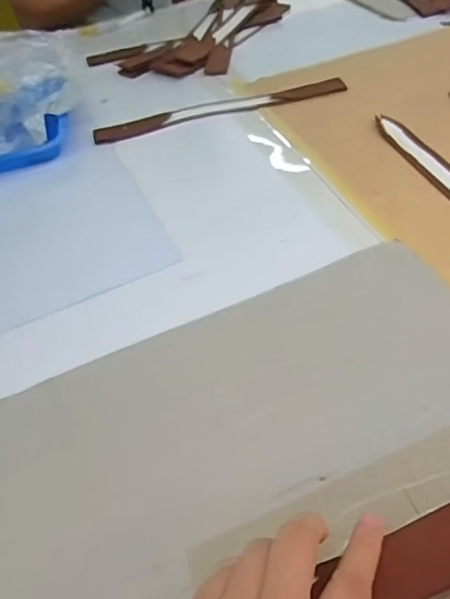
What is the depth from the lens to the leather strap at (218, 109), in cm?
72.4
